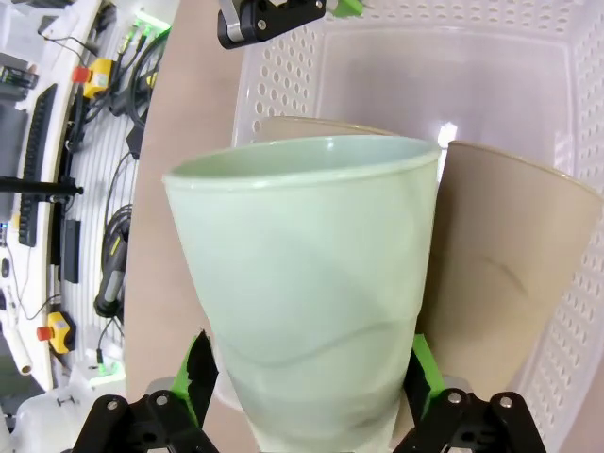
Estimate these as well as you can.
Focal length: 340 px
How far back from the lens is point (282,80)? It's 21 centimetres away.
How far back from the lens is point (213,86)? It's 31 centimetres away.
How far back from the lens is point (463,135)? It's 21 centimetres away.
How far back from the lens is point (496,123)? It's 20 centimetres away.
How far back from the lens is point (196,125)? It's 32 centimetres away.
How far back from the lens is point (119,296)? It's 59 centimetres away.
